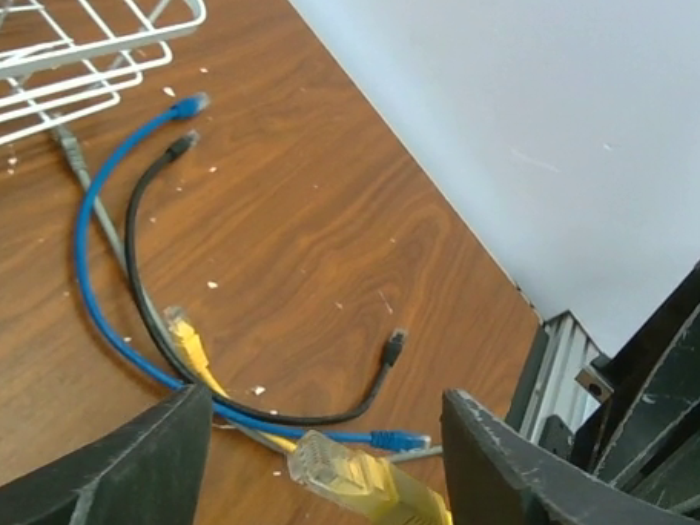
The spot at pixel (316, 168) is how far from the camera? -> I'd say 59.0 centimeters.
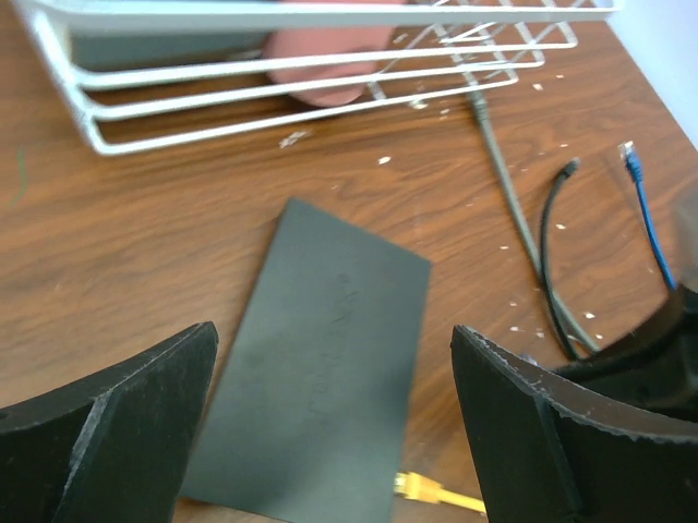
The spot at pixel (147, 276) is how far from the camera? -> I'd say 22.1 centimeters.
